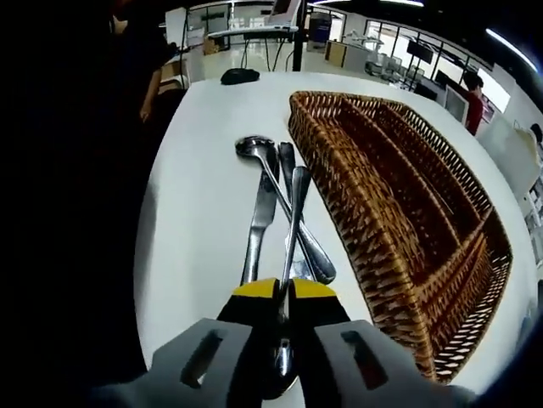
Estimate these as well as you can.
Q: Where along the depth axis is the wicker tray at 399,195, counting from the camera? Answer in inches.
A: About 6.6 in.
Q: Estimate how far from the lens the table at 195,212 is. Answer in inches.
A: About 6.0 in.
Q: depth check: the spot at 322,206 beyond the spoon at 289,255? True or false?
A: True.
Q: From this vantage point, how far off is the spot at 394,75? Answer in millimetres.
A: About 3547 mm.
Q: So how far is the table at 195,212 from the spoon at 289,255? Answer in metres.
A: About 0.093 m.
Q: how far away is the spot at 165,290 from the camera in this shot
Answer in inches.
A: About 4.2 in.
